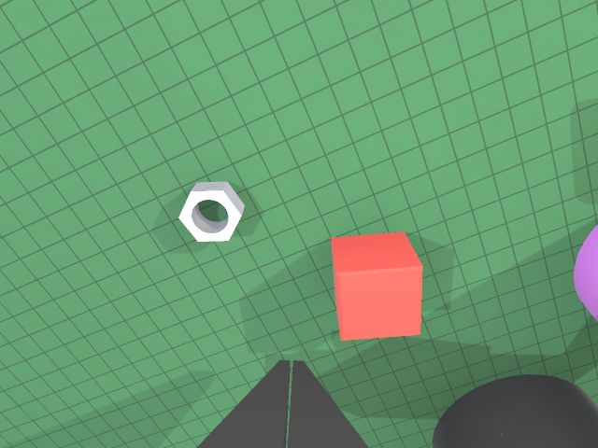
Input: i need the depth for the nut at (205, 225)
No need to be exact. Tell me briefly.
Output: Somewhere near 0.15 meters.
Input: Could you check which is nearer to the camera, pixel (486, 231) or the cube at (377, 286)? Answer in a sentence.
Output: It looks like the cube at (377, 286) is nearer.
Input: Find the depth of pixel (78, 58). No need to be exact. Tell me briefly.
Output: About 0.14 meters.
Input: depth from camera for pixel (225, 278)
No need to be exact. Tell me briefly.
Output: Close to 0.17 meters.
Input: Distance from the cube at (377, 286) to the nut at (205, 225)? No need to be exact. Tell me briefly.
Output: Just about 0.07 meters.
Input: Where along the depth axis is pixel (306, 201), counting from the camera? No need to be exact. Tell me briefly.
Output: Roughly 0.16 meters from the viewpoint.
